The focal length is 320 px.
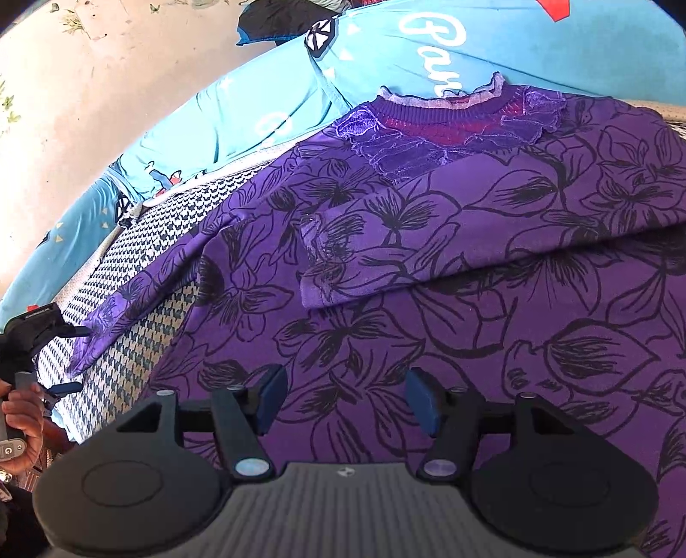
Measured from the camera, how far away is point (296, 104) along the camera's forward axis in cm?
43.3

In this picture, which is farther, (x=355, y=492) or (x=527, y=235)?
(x=527, y=235)

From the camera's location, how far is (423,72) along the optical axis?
0.332 m

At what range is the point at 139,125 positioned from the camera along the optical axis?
1.016m

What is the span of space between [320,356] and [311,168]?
9.35 inches

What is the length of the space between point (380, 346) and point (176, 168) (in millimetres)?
686

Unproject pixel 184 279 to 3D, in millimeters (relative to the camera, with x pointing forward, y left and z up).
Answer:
(345, 189, 22)

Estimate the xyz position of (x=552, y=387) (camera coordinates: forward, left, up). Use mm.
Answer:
(126, -100, -43)

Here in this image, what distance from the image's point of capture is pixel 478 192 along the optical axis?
0.219 meters

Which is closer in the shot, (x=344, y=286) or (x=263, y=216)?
(x=344, y=286)

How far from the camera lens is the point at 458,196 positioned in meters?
0.226

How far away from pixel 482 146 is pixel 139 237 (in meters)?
0.643

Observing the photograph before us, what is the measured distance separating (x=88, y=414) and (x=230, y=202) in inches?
13.41

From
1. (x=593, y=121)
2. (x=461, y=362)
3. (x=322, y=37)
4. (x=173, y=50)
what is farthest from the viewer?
(x=173, y=50)

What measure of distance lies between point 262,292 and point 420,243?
137 millimetres

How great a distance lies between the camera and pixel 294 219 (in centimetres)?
30.9

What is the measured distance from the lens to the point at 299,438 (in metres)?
0.167

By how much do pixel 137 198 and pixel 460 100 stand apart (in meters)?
0.840

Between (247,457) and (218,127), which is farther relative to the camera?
(218,127)

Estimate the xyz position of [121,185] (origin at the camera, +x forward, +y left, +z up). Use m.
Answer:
(0.704, 0.633, 0.320)

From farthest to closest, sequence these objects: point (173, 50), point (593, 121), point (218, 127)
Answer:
point (173, 50) → point (218, 127) → point (593, 121)

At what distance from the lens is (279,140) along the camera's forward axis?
0.484 metres

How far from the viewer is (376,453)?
145 mm
